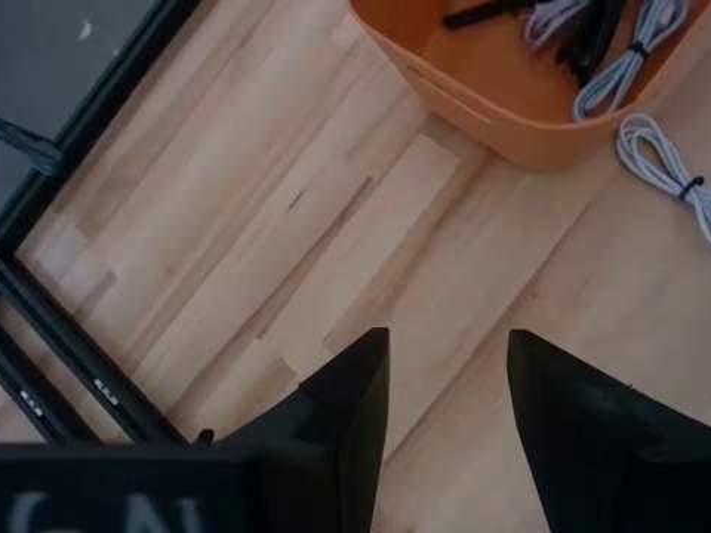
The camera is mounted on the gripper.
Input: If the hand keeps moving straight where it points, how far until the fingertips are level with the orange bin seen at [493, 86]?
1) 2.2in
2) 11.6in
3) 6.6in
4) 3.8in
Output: 2
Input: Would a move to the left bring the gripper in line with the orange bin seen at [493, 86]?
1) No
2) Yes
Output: 1
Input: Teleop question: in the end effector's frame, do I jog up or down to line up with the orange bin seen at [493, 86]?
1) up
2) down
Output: 1
